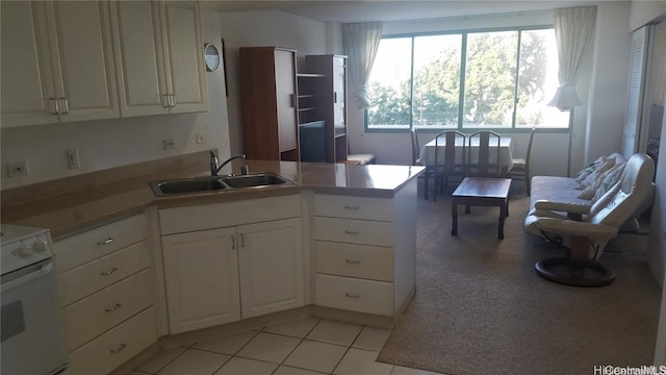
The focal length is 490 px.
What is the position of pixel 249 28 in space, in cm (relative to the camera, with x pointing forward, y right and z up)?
(549, -94, 178)

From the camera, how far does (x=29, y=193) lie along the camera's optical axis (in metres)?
2.63

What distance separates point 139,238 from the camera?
2598mm

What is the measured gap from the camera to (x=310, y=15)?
670 cm

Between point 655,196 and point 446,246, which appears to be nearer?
point 655,196

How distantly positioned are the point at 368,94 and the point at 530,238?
4043mm

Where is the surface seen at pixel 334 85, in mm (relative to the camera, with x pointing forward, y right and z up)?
(6871, 22, 1421)

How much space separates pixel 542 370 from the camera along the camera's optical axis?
99.0 inches

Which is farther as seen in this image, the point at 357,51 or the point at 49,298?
the point at 357,51

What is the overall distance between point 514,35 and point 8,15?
6.47 m

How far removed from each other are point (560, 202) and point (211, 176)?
2.76 m

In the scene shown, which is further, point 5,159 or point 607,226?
point 607,226

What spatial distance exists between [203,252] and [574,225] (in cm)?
258

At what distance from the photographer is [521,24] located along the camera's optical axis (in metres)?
6.96

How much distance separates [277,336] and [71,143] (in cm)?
167

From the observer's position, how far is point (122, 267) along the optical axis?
2492 millimetres

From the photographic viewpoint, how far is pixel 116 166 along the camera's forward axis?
3189mm

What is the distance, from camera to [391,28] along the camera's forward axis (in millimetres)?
7676

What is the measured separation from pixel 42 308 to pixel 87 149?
1.29 metres

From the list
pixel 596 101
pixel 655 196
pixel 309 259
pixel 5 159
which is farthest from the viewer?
pixel 596 101

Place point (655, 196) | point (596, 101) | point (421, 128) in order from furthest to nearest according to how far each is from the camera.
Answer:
1. point (421, 128)
2. point (596, 101)
3. point (655, 196)

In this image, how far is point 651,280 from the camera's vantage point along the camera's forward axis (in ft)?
11.8

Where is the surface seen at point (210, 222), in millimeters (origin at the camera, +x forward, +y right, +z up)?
(2805, -699, -199)
